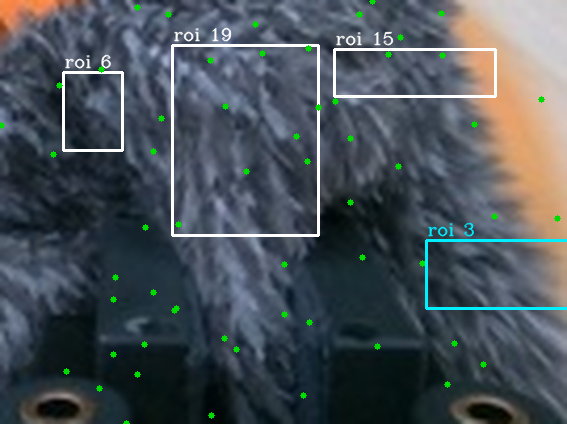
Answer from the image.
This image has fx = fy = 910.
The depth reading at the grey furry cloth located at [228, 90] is 85 millimetres.
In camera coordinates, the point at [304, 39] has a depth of 90 millimetres.
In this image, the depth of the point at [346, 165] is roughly 90 millimetres.
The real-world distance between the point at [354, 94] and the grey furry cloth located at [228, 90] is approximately 12 millimetres.
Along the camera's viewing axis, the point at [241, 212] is 86 millimetres out.
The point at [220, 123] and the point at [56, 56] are 22 millimetres apart.
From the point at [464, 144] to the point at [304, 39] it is 23 millimetres.
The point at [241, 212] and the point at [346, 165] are 12 millimetres apart.
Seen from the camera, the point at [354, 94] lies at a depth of 89 millimetres.
